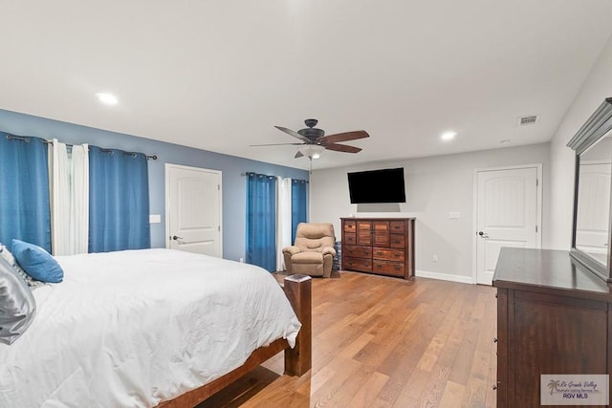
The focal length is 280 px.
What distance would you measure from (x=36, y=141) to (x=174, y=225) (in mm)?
1783

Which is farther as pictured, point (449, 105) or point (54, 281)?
point (449, 105)

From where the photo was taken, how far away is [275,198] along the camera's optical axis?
5.78 metres

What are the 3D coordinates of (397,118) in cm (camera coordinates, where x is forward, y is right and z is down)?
(302, 99, -93)

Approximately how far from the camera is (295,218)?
625 centimetres

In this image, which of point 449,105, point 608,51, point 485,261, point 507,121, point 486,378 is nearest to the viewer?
point 608,51

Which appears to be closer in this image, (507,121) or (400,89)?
(400,89)

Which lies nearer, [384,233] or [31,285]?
[31,285]

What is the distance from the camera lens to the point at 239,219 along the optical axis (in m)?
5.11

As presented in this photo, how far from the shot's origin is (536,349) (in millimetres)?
1266

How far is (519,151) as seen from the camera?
14.3 ft

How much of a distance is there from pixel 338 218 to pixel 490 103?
405 cm

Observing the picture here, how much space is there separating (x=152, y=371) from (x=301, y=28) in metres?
1.93

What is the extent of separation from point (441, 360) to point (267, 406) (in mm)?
1489

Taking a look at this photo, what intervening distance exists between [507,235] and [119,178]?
5705 millimetres

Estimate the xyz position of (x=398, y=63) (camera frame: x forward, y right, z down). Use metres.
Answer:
(1.89, 0.63, -0.95)

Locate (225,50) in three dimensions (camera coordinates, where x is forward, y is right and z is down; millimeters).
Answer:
(1735, -505, -961)

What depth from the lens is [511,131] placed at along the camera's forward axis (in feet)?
11.5

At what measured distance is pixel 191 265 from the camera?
2217mm

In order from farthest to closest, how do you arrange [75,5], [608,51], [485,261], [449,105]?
[485,261] → [449,105] → [608,51] → [75,5]

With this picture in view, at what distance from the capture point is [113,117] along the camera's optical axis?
2.95 meters

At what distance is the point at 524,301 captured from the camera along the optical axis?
4.25 feet

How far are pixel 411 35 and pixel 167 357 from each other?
2186mm
